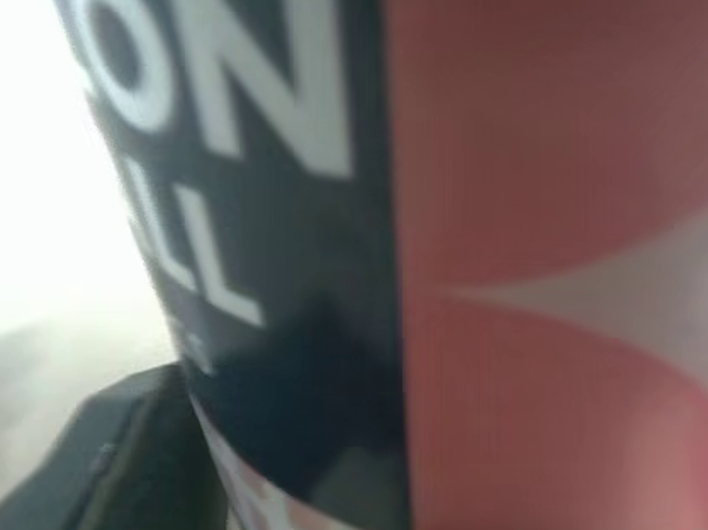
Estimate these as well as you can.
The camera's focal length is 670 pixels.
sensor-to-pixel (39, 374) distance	5 inches.
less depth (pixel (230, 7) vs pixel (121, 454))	Pixel (230, 7).
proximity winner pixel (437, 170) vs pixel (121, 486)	Pixel (437, 170).
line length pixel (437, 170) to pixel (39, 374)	4 inches.
